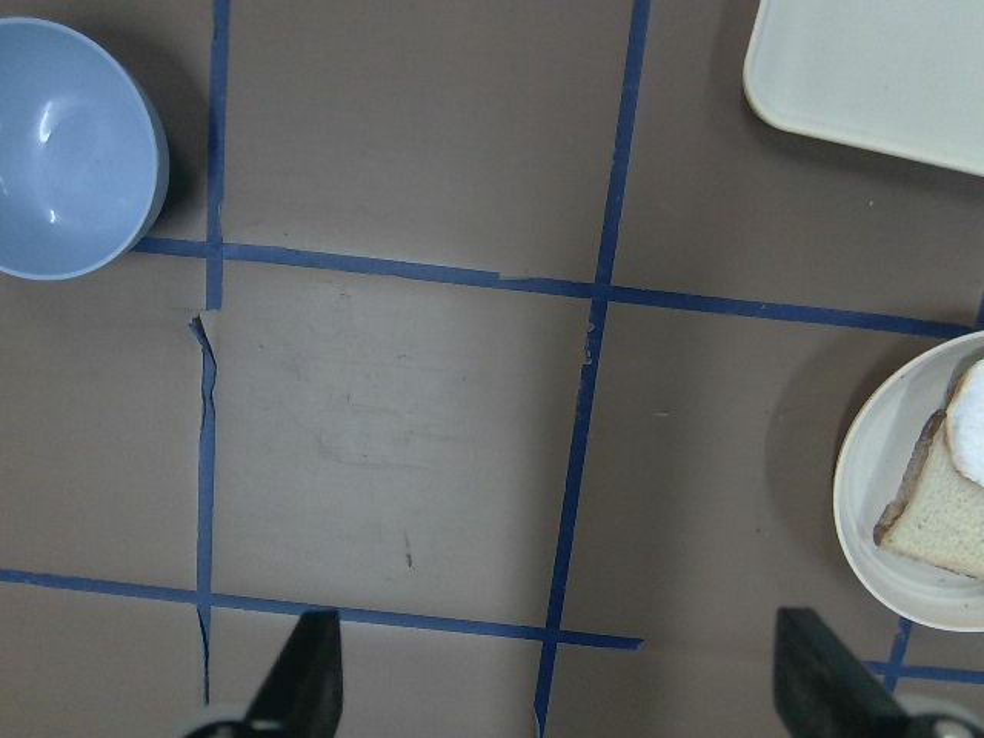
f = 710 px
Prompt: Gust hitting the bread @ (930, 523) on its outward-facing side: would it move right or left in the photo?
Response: left

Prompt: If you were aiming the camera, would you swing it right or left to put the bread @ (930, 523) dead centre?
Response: right

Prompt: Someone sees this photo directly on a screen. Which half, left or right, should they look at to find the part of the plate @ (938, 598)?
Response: right

